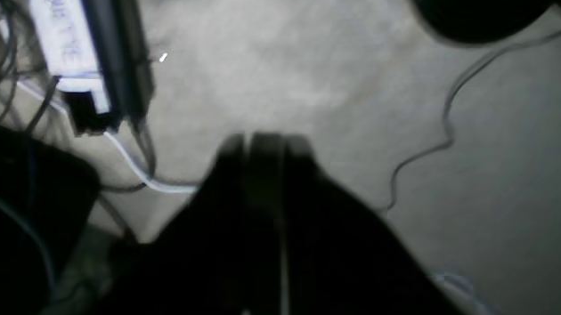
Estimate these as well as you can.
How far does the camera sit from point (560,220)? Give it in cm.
95.1cm
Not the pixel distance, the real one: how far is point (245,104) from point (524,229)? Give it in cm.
61.1cm
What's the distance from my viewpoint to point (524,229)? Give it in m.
0.956m
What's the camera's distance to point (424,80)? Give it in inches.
30.0in
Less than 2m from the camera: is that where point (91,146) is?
Yes
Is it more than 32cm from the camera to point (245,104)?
Yes
